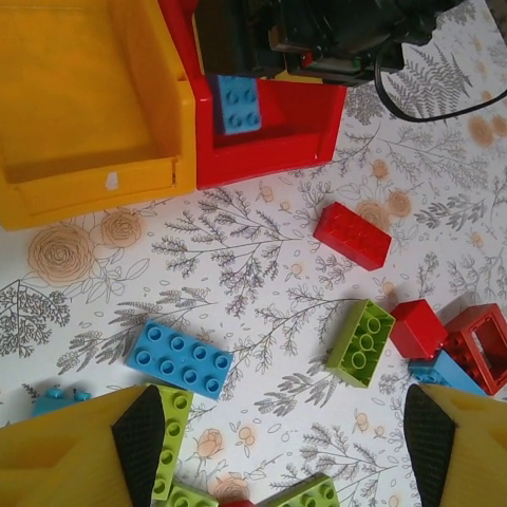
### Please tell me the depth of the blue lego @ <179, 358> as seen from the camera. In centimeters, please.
About 26.7 centimeters.

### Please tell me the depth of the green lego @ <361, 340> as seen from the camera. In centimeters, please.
About 33.7 centimeters.

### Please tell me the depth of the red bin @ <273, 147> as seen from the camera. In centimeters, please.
About 30.6 centimeters.

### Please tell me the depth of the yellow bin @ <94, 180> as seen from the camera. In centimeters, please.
About 24.8 centimeters.

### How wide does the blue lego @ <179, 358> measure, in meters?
About 0.032 meters.

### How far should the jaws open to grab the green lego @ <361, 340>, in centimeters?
About 3.7 centimeters.

